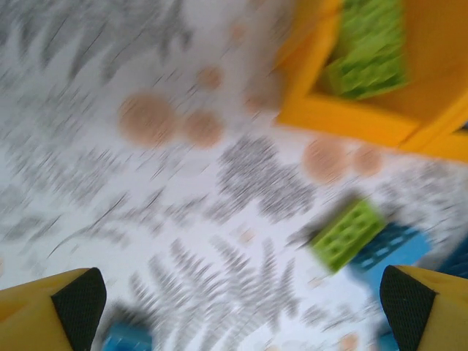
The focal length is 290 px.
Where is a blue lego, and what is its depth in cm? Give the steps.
Pixel: (124, 338)
Opposite edges: (107, 337), (151, 337)
Size in pixels = 151 − 107 = 44 px
Real size ≈ 2.8 cm
Distance from the camera = focal length × real size ÷ size in pixels = 290 × 2.8 ÷ 44 = 18.5 cm
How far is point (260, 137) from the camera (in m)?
0.229
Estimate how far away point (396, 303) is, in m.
0.086
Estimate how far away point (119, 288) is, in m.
0.204
